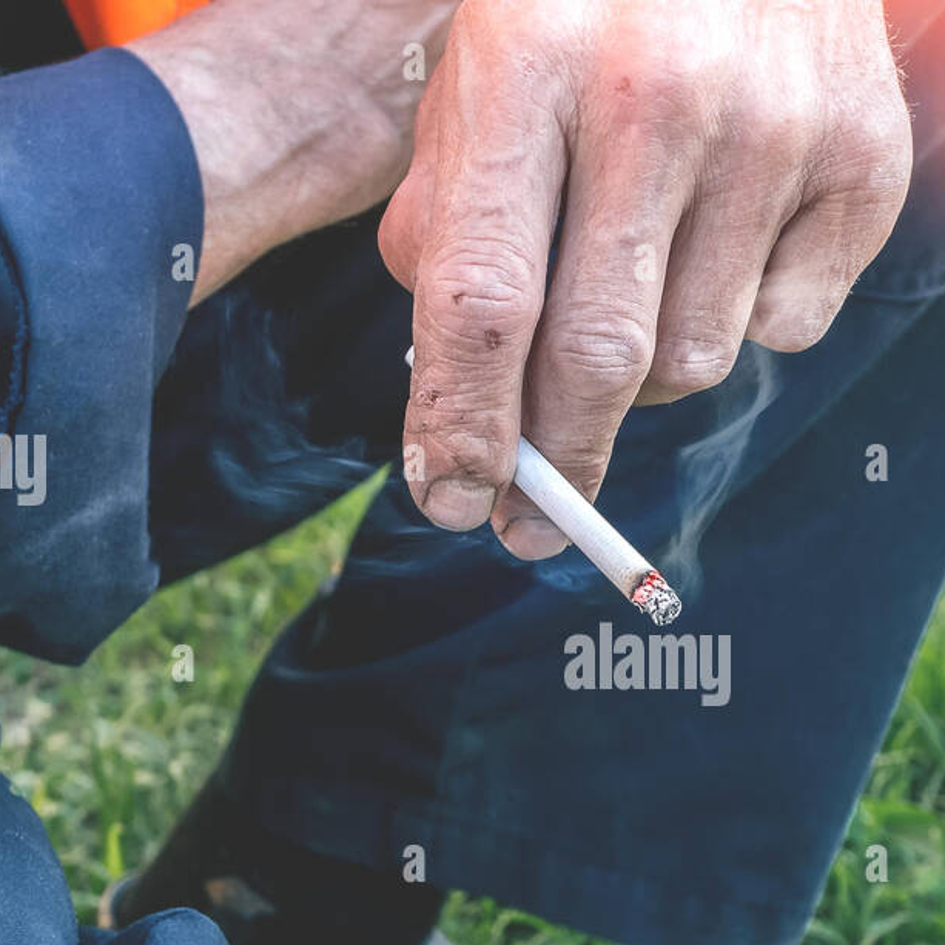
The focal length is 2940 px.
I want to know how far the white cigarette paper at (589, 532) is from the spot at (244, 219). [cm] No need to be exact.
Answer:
15
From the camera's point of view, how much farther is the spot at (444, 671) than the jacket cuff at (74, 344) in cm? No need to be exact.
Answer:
15
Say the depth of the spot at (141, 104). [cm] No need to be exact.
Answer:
65
